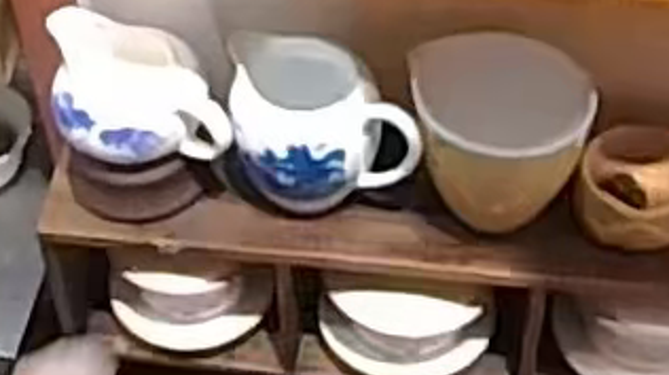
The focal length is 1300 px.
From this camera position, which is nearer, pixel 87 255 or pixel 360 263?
pixel 360 263

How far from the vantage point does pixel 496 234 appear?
656mm

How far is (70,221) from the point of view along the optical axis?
0.676m

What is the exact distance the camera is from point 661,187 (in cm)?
66.4

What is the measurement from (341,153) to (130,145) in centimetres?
10.3

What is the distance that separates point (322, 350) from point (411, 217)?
0.118 m

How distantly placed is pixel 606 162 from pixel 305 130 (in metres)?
0.156

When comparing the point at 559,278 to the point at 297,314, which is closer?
the point at 559,278

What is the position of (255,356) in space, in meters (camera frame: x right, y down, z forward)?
(-0.046, 0.098, 0.752)

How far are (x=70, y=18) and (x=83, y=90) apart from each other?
0.138 feet

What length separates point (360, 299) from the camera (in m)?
0.696

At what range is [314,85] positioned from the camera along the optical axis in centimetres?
62.1

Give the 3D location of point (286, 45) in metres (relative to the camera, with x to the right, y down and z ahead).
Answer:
(-0.024, -0.070, 0.647)

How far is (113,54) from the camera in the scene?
639 millimetres

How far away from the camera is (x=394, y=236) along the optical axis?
657 millimetres

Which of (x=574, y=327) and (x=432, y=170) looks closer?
(x=432, y=170)

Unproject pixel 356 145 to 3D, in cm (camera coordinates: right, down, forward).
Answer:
(1.0, -2.0, 62.5)

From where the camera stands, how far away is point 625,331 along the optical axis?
2.280 ft

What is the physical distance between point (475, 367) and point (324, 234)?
5.26 inches

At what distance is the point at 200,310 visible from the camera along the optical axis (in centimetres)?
73.7

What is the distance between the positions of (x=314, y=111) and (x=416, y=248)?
9.3cm
